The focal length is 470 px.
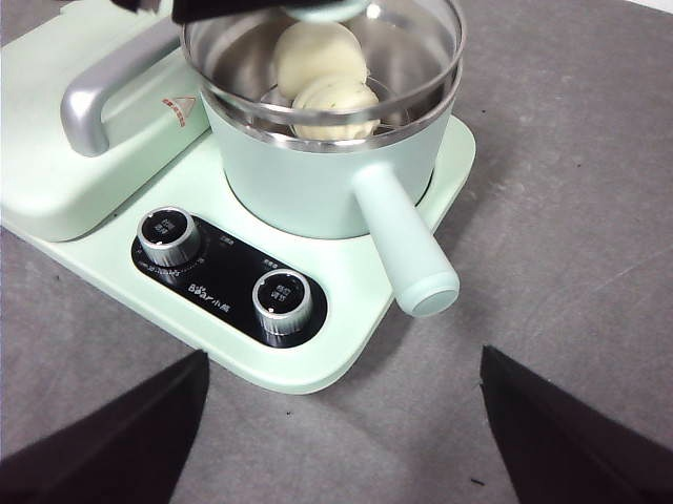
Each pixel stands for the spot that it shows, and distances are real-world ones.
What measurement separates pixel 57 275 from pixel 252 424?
0.611 ft

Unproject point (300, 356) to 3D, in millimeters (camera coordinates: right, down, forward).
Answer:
(-25, 60, 266)

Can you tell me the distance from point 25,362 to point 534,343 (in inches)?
13.56

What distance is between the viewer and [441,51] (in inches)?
11.77

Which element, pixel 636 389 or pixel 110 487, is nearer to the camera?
pixel 110 487

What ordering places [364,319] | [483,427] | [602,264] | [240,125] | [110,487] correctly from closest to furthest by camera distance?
[110,487] < [240,125] < [364,319] < [483,427] < [602,264]

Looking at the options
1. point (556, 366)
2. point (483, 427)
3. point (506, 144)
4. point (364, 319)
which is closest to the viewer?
point (364, 319)

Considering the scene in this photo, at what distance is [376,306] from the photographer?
0.939 ft

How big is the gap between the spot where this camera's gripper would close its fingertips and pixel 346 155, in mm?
148

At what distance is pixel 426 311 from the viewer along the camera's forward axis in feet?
0.753

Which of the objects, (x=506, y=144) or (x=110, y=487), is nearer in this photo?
(x=110, y=487)

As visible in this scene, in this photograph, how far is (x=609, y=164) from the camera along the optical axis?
1.432 ft

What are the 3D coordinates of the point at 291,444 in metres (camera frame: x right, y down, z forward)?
(-0.033, 0.119, 0.292)

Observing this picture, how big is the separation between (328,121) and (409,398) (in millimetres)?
183

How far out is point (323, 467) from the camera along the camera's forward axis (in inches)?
11.24

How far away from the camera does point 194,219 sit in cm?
31.5

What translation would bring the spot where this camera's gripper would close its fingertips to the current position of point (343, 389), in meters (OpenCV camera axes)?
(-0.002, 0.062, 0.189)

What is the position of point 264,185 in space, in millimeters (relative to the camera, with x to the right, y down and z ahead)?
(-48, -39, 282)

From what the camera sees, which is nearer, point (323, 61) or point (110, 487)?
point (110, 487)

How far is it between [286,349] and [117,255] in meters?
0.125

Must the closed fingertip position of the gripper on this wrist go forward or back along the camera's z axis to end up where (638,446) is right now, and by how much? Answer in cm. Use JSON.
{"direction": "back", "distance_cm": 4.7}

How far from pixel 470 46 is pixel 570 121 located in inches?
5.70

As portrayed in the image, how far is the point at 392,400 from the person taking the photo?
1.014 ft

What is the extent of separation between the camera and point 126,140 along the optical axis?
309mm

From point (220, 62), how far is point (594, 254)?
1.025ft

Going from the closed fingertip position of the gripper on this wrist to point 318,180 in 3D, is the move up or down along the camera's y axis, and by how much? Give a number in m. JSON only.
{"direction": "up", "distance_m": 0.069}

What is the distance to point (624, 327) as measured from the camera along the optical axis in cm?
34.4
